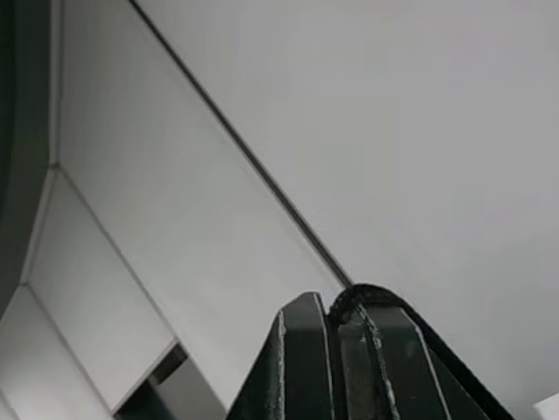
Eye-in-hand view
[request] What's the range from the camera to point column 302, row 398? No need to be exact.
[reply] 7 cm
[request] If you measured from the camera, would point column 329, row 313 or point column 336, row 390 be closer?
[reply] point column 336, row 390
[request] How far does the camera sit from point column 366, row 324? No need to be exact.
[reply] 8 cm
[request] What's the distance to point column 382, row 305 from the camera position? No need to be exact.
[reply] 8 cm
